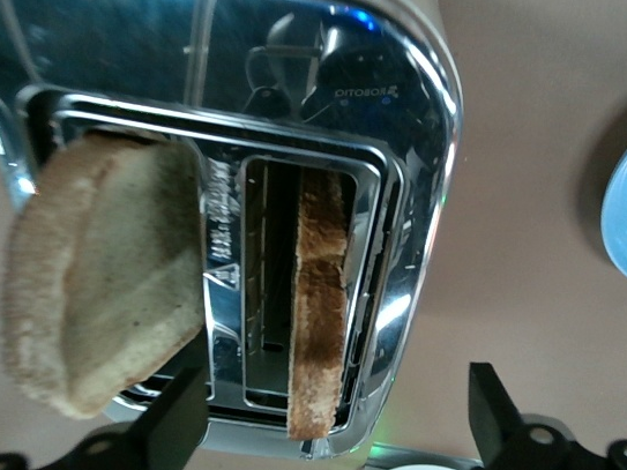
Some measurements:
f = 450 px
[request] Move the jaws to point at the toaster: how far each way? A rough figure will do.
[reply] Left 0.01 m, up 0.11 m
[request] What is the Euclidean distance from the gripper fingertips to the slice seen at (104, 298)? A rough figure will do.
[reply] About 0.08 m
